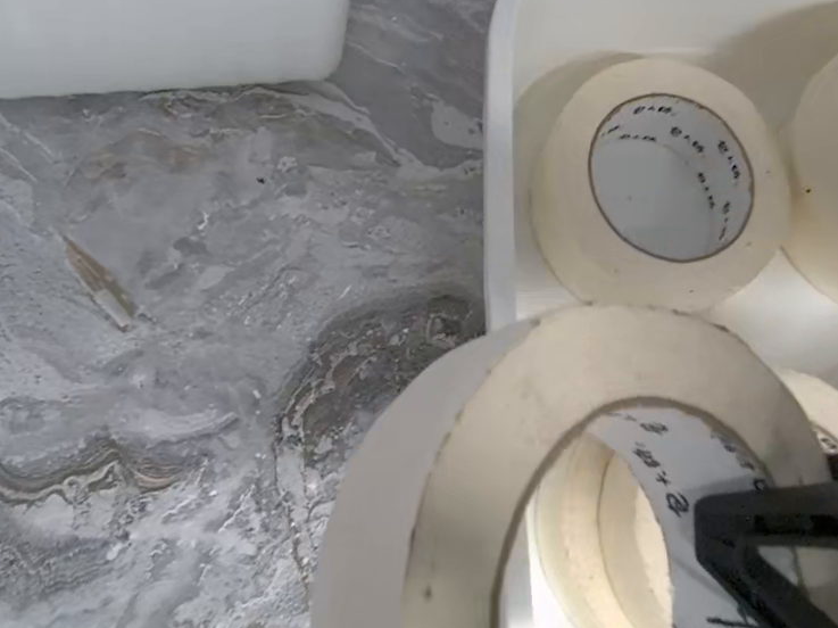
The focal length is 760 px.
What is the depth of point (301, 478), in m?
0.335
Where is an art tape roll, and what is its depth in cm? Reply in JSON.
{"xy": [622, 249], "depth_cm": 34.0}
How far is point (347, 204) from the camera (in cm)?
36.9
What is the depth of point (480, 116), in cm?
39.1
